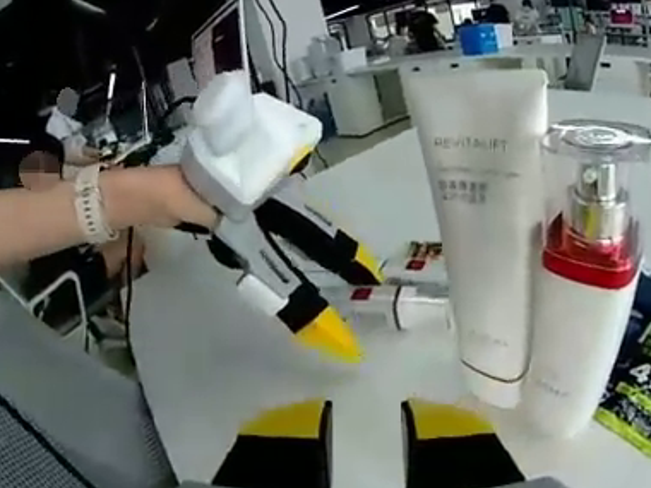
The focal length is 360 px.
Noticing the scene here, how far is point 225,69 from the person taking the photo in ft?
2.07

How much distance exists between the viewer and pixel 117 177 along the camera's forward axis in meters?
0.22

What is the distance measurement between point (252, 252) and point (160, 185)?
79 millimetres

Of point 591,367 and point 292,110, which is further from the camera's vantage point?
point 292,110

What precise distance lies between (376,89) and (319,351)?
374.8 centimetres

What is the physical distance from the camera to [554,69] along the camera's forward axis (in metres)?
2.44

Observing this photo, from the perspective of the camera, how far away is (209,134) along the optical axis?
19.2cm

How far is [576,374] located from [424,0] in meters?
5.93

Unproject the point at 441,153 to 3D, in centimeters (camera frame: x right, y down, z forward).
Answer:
(4.6, -3.7, 13.7)

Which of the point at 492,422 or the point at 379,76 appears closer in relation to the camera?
the point at 492,422

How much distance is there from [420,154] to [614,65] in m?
1.88

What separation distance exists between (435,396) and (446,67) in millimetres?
2851

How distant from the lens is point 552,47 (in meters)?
2.18

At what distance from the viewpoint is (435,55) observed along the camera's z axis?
2.81 m

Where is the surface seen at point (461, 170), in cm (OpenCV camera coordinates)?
(5.3, -2.9, 13.3)

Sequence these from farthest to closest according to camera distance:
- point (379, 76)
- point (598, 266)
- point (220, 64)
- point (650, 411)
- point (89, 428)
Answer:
point (379, 76), point (220, 64), point (89, 428), point (650, 411), point (598, 266)

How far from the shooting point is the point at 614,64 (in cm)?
139.1

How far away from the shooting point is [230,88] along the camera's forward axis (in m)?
0.18

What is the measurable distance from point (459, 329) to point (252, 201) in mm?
139

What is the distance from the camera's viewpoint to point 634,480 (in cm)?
10.4

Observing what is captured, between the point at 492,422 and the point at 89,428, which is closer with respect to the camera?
the point at 492,422

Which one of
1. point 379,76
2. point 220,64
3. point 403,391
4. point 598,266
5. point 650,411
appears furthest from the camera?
point 379,76

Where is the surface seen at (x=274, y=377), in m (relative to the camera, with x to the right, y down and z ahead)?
(-0.042, 0.106, 0.273)
